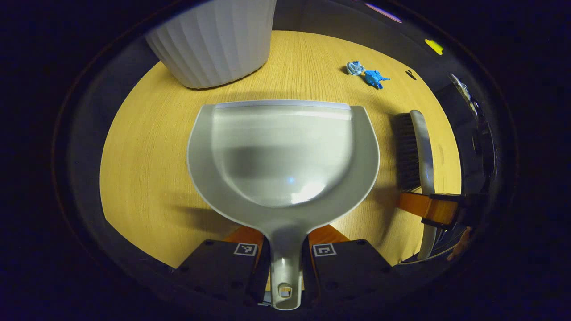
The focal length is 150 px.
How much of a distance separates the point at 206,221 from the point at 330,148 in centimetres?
17.3

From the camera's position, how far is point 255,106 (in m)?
0.150

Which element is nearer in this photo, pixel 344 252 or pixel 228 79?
pixel 344 252

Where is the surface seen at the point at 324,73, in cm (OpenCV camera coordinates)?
(6.9, -18.2, 19.9)

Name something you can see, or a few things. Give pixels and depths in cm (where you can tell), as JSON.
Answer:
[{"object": "white ribbed garbage bin", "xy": [212, 40]}, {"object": "broom", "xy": [417, 151]}, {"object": "grey dustpan", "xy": [283, 151], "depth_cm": 15.2}]

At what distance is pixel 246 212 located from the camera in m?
0.121

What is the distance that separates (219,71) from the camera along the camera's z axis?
5.52 inches

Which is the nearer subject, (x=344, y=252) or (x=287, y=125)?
(x=344, y=252)

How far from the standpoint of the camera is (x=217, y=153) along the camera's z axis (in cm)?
14.8

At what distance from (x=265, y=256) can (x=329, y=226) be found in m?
0.060

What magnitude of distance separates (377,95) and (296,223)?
0.903ft

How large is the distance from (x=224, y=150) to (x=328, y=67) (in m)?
0.251

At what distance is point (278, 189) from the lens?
14.5 centimetres

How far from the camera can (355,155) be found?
0.149 m

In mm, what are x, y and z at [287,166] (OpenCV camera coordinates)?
(3, 3, 150)

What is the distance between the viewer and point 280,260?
91 millimetres

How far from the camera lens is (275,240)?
0.326 feet
